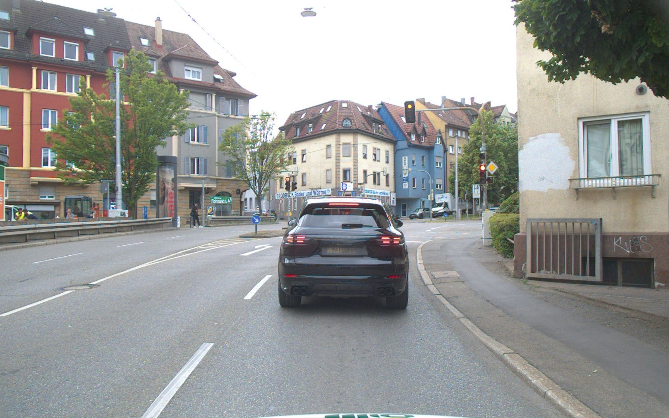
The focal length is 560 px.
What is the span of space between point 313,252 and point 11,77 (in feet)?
169

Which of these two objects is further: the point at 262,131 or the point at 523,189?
the point at 262,131

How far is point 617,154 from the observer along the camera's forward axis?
411 inches

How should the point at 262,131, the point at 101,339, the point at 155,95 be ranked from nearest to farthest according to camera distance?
the point at 101,339 < the point at 155,95 < the point at 262,131

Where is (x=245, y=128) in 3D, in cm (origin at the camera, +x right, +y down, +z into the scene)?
(-1062, -827, 6333)

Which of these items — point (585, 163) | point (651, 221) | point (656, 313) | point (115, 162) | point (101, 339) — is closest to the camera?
point (101, 339)

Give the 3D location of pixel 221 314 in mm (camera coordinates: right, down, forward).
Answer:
(-1706, 1482, 8083)

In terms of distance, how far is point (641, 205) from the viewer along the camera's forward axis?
10.2 metres

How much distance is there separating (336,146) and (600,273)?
64835 mm

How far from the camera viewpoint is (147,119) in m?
32.4

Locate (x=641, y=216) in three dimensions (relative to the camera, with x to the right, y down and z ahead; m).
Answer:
(5.45, 0.19, 10.18)

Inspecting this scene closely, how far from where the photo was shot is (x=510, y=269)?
1188 centimetres

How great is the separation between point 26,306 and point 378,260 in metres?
5.45

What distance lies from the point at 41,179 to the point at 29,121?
516 centimetres

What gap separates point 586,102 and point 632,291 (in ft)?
11.4

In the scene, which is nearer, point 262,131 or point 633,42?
point 633,42

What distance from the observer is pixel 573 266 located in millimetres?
10660

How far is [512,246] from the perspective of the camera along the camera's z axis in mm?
13534

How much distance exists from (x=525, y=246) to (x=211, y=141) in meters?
52.2

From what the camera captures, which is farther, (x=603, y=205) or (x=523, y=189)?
(x=523, y=189)

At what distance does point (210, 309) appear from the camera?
828 cm

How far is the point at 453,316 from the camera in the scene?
26.1 ft

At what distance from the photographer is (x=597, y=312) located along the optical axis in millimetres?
7316
